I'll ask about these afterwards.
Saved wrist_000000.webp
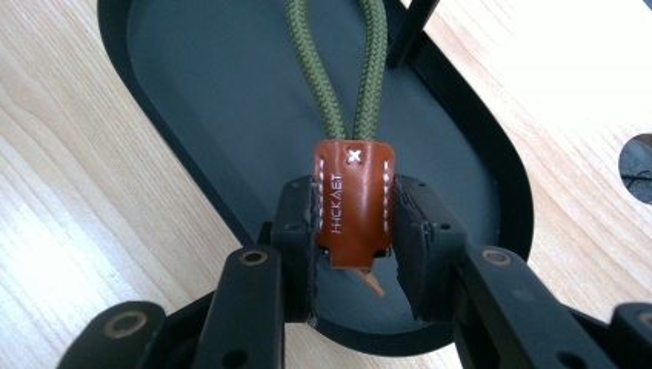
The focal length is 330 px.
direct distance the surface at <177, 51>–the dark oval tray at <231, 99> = 0.047 m.
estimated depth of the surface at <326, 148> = 0.093 m.
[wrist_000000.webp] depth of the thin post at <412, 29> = 0.185 m.
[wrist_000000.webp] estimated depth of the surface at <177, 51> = 0.212 m.
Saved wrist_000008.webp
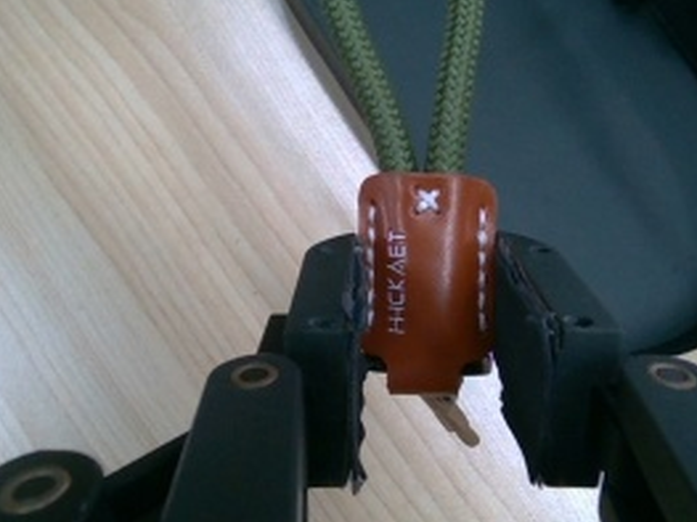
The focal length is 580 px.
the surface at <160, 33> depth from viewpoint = 0.264 m.
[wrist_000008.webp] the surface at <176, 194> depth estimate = 0.255 m.
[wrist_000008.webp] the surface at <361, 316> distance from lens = 0.087 m.
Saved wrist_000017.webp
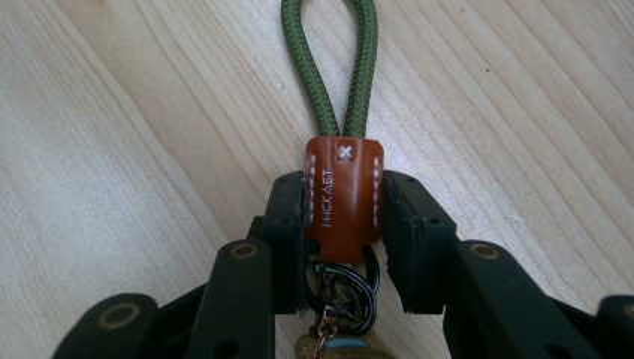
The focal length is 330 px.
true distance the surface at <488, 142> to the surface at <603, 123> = 0.041 m.
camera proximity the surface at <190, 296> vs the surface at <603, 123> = The surface at <190, 296>.
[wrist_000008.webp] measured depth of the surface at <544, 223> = 0.254 m.
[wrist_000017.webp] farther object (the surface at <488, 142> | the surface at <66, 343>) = The surface at <488, 142>.
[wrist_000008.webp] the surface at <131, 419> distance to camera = 0.244 m.
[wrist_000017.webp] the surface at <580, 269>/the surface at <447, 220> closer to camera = The surface at <447, 220>.
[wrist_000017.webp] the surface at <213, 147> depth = 0.114 m.
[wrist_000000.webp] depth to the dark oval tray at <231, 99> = 0.210 m.
